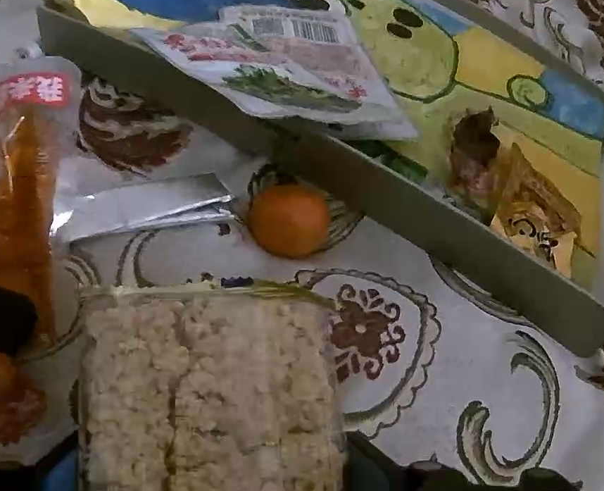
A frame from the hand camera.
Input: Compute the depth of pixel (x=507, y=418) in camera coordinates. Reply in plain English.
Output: Looking through the camera, pixel (x=507, y=418) is about 18.9 cm away.
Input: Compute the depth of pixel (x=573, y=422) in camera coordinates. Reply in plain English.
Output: Looking through the camera, pixel (x=573, y=422) is about 19.2 cm away.
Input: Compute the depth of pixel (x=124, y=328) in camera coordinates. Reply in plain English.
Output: Looking through the camera, pixel (x=124, y=328) is about 12.5 cm away.
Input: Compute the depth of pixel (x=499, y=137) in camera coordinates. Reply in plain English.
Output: Looking through the camera, pixel (x=499, y=137) is about 31.3 cm away.
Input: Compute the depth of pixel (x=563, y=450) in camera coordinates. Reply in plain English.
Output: Looking through the camera, pixel (x=563, y=450) is about 18.4 cm away.
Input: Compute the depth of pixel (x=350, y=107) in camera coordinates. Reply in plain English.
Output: Looking through the camera, pixel (x=350, y=107) is about 25.8 cm away.
